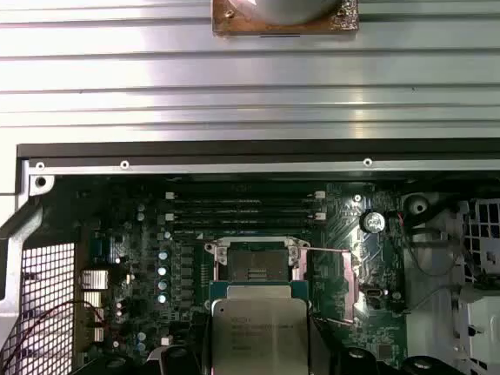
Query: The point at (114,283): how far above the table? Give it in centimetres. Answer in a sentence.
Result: Its height is 2.5 cm.
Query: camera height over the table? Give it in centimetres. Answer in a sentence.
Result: The camera is at 36.0 cm.
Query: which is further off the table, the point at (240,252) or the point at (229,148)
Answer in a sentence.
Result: The point at (229,148) is higher.
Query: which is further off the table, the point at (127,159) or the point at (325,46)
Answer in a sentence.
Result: It's the point at (127,159).
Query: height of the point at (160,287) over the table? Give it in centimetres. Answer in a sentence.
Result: It's 2.7 cm up.
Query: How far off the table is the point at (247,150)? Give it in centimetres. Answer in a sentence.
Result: It's 16.8 cm up.
